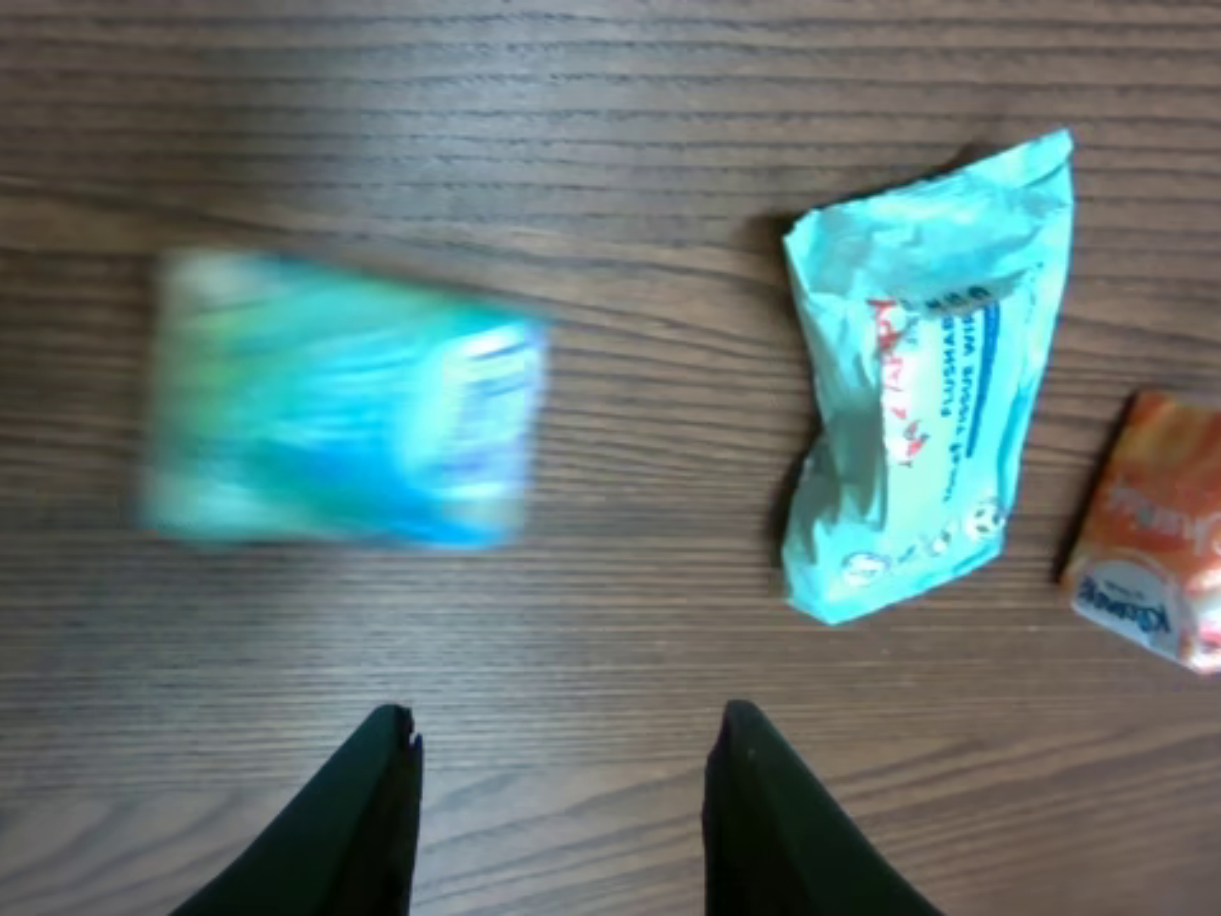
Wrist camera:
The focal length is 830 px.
Which vertical edge of the frame is the closest one to the small orange packet @ x=1217, y=494, right or left? right
If the wipes packet @ x=927, y=263 were pushed directly away from the small orange packet @ x=1217, y=494, would it move to the right or left in the image? left
Scanning sideways across the image, starting from which edge, left or right, would the wipes packet @ x=927, y=263 turn up sooner? right
Which has less clearance from the photo's top edge, the wipes packet @ x=927, y=263 or the small orange packet @ x=1217, y=494? the wipes packet
